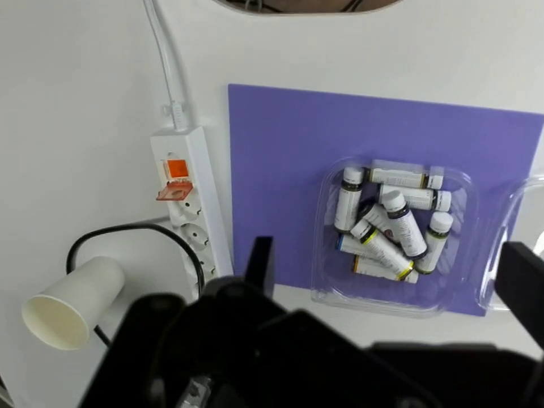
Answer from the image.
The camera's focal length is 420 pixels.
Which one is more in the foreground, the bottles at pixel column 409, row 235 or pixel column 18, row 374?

The bottles at pixel column 409, row 235.

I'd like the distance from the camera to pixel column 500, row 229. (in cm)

44.5cm.

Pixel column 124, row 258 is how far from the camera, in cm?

60.9cm.

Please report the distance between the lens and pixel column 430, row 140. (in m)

0.424m.

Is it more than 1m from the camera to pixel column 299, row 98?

No.

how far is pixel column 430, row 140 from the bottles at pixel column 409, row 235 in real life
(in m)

0.102m.

